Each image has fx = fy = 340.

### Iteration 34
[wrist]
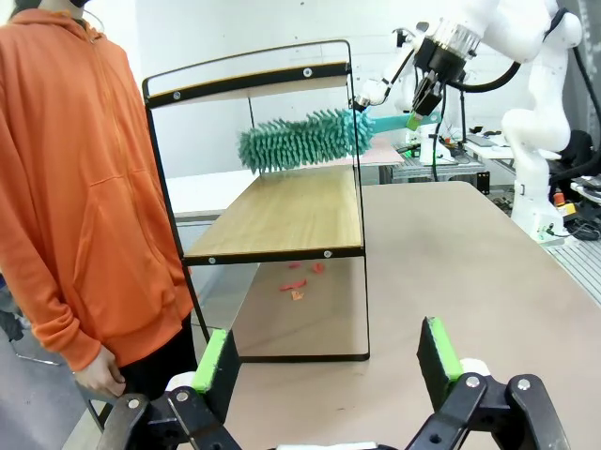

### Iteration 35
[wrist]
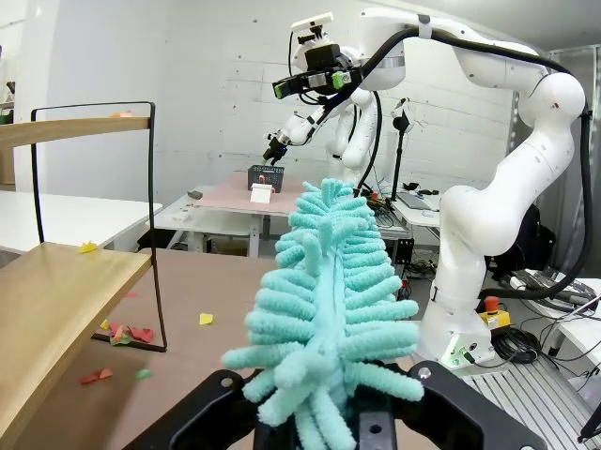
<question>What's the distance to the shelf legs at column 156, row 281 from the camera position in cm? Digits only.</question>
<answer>43.6</answer>
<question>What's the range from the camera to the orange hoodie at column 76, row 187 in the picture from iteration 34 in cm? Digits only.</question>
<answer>44.7</answer>
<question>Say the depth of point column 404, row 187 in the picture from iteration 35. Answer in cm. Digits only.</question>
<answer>248.4</answer>
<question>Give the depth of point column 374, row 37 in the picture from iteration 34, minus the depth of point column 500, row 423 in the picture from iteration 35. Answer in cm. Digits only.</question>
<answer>301.4</answer>
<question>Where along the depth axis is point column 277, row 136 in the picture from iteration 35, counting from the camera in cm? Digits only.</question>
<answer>180.4</answer>
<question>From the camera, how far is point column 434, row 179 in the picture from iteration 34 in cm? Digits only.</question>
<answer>191.0</answer>
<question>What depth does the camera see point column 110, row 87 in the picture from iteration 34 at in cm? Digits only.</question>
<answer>52.0</answer>
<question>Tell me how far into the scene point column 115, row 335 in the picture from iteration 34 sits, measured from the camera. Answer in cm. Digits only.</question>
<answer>51.4</answer>
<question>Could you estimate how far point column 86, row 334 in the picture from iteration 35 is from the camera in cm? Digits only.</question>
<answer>25.7</answer>
